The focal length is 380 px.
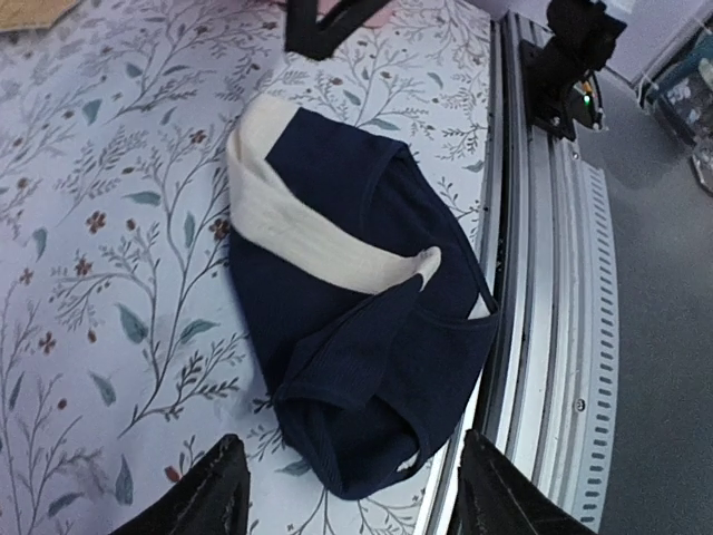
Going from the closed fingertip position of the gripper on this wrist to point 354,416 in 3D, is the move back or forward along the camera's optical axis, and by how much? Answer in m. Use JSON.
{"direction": "forward", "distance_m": 0.121}

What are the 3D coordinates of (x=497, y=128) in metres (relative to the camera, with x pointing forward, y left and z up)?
(0.363, -0.151, 0.140)

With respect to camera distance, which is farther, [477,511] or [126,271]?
[126,271]

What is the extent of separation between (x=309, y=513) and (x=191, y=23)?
0.461 metres

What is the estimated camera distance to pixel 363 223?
275mm

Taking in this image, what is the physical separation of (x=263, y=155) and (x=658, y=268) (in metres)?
0.440

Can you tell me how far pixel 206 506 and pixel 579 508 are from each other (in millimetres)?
296

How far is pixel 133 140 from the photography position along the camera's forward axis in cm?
26.3

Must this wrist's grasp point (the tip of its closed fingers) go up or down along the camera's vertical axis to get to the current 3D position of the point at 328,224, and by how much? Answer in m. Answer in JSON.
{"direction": "up", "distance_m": 0.076}

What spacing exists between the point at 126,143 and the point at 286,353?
21.3 centimetres

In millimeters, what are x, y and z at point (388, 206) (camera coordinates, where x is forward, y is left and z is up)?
(285, -27, 42)

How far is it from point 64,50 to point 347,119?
33.1cm

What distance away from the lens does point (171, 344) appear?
21.3 centimetres

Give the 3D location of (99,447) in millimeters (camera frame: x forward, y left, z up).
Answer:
(176, 154, -112)

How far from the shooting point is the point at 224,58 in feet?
1.050

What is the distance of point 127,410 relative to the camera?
19.0cm

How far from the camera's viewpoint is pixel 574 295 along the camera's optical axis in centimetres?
29.6

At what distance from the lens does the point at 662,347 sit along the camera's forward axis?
30.1cm

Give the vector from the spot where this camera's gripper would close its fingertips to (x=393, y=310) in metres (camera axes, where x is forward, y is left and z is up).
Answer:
(0.120, -0.023, 0.025)

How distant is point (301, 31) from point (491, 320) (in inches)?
8.56

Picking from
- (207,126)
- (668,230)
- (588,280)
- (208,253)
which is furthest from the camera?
(668,230)

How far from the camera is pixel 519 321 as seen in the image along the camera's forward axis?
275mm

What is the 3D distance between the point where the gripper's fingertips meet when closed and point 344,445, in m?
0.125

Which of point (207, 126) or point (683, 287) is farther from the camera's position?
point (683, 287)

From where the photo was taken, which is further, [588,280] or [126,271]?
[588,280]

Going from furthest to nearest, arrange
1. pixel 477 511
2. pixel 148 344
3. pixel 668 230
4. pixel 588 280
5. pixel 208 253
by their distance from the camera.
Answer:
1. pixel 668 230
2. pixel 588 280
3. pixel 208 253
4. pixel 148 344
5. pixel 477 511

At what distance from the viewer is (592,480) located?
0.230 m
